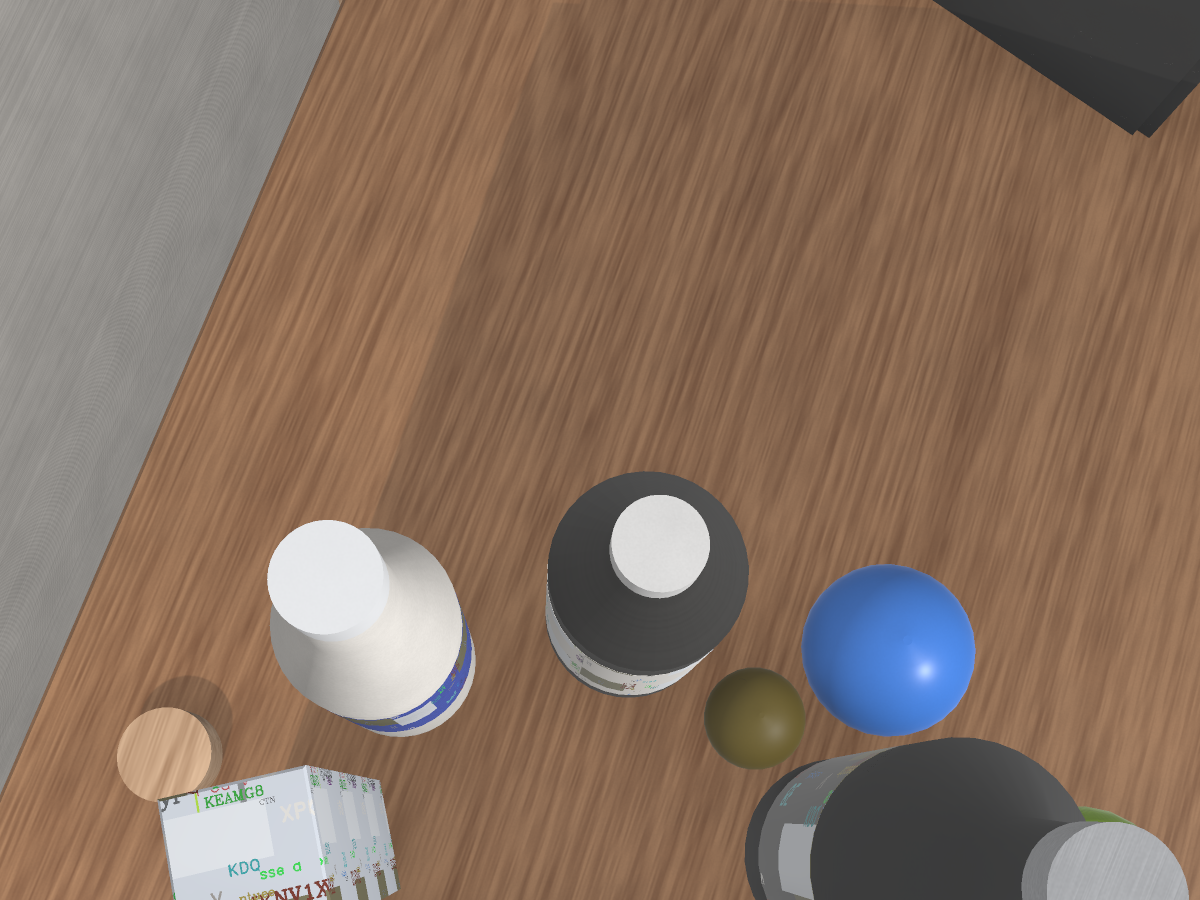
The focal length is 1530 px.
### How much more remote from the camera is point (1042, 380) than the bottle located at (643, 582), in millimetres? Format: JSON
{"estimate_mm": 200}

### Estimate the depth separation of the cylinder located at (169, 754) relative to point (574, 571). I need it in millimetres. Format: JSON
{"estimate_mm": 89}

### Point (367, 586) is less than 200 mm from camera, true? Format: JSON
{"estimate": false}

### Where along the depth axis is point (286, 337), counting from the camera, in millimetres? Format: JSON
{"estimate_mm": 651}

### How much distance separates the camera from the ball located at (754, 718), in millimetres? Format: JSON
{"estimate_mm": 582}

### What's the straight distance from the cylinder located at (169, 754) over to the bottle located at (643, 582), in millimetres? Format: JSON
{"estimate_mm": 233}

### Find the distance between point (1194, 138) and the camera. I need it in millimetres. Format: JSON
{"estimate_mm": 689}

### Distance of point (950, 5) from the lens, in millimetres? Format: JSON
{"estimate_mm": 695}

